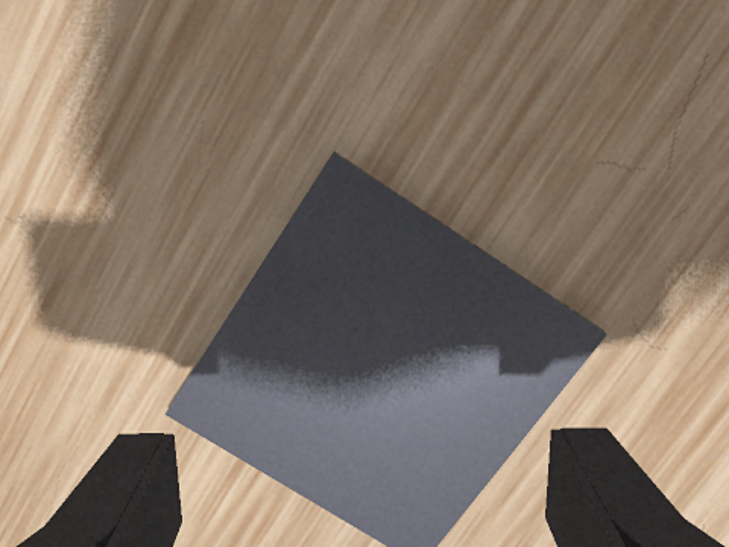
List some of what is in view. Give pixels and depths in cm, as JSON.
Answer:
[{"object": "tile", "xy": [381, 362], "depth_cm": 17.1}]

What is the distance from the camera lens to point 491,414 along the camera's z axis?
17.4 cm

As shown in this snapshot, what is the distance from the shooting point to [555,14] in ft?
0.51

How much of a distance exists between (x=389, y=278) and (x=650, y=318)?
0.208ft

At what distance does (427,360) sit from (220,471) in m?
0.06

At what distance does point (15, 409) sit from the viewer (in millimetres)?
180

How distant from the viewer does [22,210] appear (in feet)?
0.55

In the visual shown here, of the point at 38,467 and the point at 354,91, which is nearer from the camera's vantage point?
the point at 354,91

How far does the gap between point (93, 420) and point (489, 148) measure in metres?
0.12

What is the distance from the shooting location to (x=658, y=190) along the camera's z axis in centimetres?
16.3

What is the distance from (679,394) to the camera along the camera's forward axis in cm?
17.6

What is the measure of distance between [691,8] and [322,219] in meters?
0.09

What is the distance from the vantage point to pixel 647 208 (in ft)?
0.54

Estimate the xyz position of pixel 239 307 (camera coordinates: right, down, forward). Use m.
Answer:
(-0.030, 0.008, 0.168)

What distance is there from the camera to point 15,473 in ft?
0.60

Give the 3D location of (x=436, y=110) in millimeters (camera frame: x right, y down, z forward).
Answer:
(16, -36, 159)
